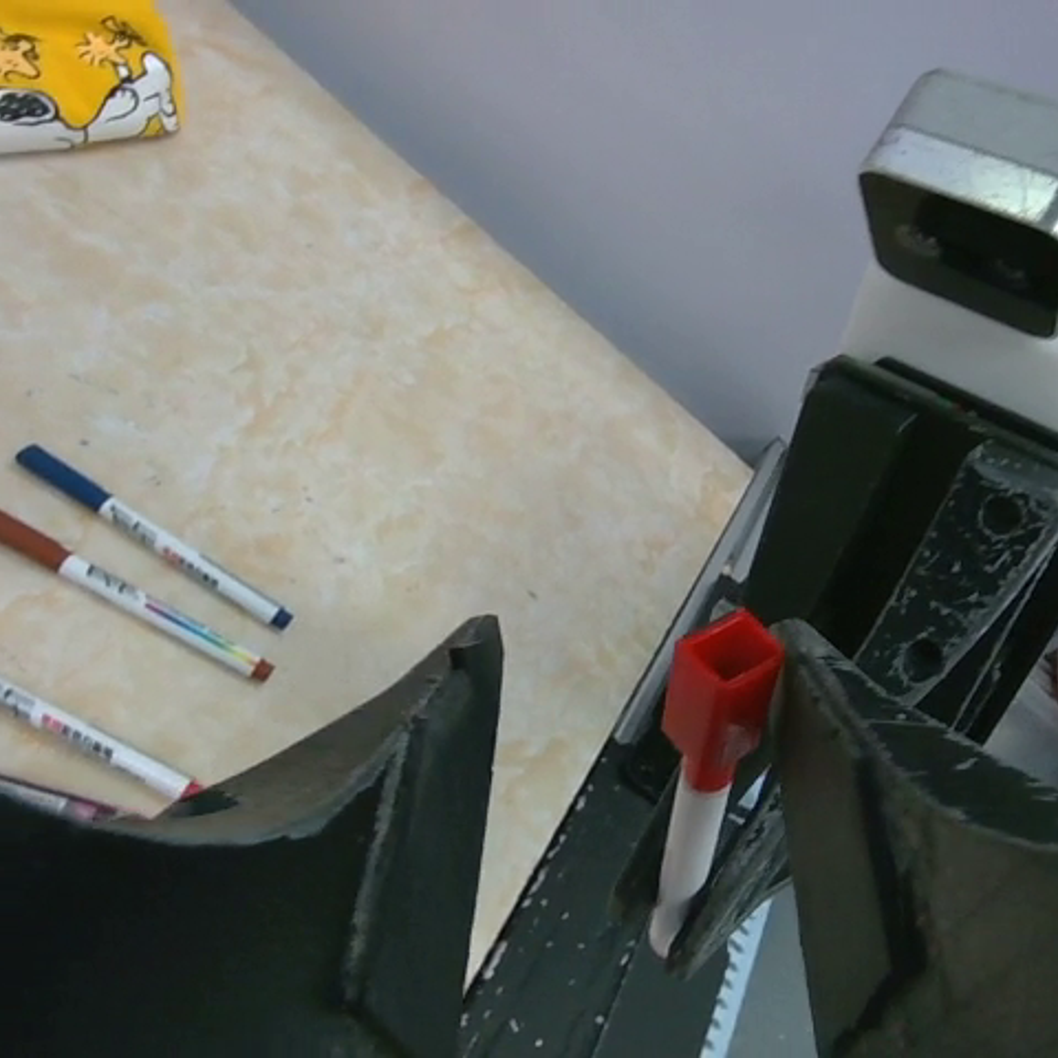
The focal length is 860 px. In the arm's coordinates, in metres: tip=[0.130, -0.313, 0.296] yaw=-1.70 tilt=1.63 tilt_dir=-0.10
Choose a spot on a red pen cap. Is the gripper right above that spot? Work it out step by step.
Red pen cap: pixel (726, 666)
Spot straight below the gripper: (247, 1018)
Gap right in the image ≈ 0.005 m
Gap up in the image ≈ -0.014 m, after correcting for the viewing angle (in raw pixels, the point is above the landing spot)
Image right, in the arm's axes = (cos(yaw), sin(yaw)) = (cos(-1.70), sin(-1.70)) = (-0.129, -0.992)
Image up, in the arm's axes = (-sin(yaw), cos(yaw)) = (0.992, -0.129)
Move = gap right * image right + gap up * image up = 0.005 * (-0.129, -0.992) + (-0.014) * (0.992, -0.129) = (-0.015, -0.003) m
Target = tip + move = (0.130, -0.313) + (-0.015, -0.003) = (0.115, -0.316) m
Length of the move = sqrt((-0.015)^2 + (-0.003)^2) = 0.015 m
Lined up (within 0.02 m)? 0.015 < 0.02, so yes
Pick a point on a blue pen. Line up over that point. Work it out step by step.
Blue pen: pixel (36, 461)
Spot straight below the gripper: (247, 1018)
Gap right in the image ≈ -0.162 m
Gap up in the image ≈ 0.201 m
Image right, in the arm's axes = (cos(yaw), sin(yaw)) = (cos(-1.70), sin(-1.70)) = (-0.129, -0.992)
Image up, in the arm's axes = (-sin(yaw), cos(yaw)) = (0.992, -0.129)
Move = gap right * image right + gap up * image up = -0.162 * (-0.129, -0.992) + 0.201 * (0.992, -0.129) = (0.220, 0.135) m
Target = tip + move = (0.130, -0.313) + (0.220, 0.135) = (0.350, -0.178) m
Length of the move = sqrt(0.220^2 + 0.135^2) = 0.258 m
Lined up before moving (within 0.02 m)? 0.258 >= 0.02, so no
